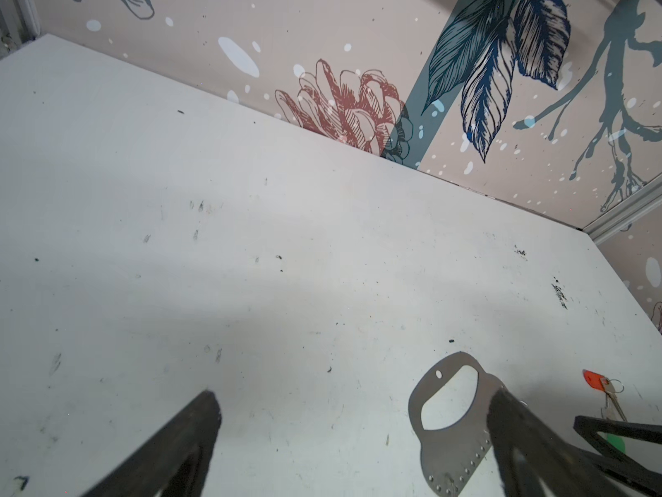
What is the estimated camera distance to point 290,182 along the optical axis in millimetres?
390

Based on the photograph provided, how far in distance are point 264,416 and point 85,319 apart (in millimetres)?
150

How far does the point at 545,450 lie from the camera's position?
6.5 cm

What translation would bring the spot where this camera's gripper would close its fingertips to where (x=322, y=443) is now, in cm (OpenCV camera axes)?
(-1.2, 9.6, 13.2)

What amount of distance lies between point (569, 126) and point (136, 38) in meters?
0.770

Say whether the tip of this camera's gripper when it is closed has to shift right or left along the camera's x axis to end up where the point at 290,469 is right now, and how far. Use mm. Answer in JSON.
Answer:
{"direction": "left", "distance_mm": 36}

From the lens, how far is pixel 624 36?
411 mm

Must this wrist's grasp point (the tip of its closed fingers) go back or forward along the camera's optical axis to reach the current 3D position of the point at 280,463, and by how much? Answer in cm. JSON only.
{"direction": "forward", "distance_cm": 11.7}

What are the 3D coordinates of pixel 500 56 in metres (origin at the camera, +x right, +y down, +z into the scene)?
(0.282, -0.299, 0.438)

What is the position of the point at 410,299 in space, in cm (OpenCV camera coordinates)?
(10.1, 6.0, 34.6)

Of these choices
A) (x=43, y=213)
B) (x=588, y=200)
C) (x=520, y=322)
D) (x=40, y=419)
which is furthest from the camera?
(x=588, y=200)

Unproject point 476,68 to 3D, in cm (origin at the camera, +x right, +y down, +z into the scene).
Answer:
(24.9, -28.6, 45.2)

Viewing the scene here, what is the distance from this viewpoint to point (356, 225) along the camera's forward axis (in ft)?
1.270

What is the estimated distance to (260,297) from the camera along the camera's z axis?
0.917ft

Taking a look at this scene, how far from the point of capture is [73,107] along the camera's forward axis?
33.2 centimetres

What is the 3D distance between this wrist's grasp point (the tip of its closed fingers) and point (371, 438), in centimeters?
18.1

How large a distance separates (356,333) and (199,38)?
1.469 ft

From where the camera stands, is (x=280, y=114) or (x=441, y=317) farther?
(x=280, y=114)

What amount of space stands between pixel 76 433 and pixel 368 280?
26.4 cm

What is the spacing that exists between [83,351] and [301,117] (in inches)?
16.87

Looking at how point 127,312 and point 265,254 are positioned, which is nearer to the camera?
point 127,312

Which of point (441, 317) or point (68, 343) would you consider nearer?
point (68, 343)

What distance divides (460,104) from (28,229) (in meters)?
0.593

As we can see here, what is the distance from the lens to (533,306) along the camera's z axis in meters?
0.427

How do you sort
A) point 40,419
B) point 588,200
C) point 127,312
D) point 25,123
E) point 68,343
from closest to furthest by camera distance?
point 40,419, point 68,343, point 127,312, point 25,123, point 588,200

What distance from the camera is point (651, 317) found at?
1.936 ft

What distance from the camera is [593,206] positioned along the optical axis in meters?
0.671
